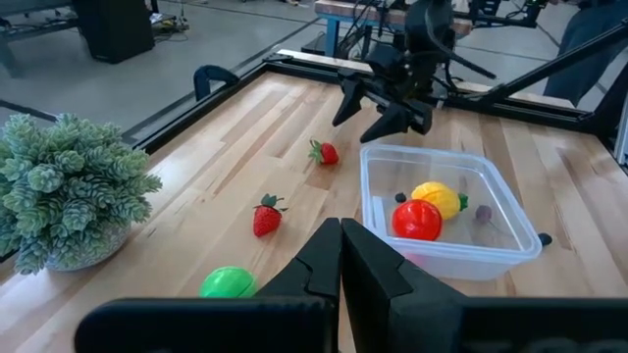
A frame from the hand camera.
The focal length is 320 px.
Operator: From the camera's view, can you rule out the red tomato near <417, 220> being to the left of the strawberry near <267, 220>?
Robot: yes
Operator: To stop the yellow fruit near <433, 191> from being pushed sideways into the strawberry near <267, 220>, which side of the yellow fruit near <433, 191> should a stopper go on, right or left, as the camera sees it?
Robot: left
Operator: Would turning the camera to the left make the red tomato near <417, 220> drift toward the edge of the frame?
Robot: yes
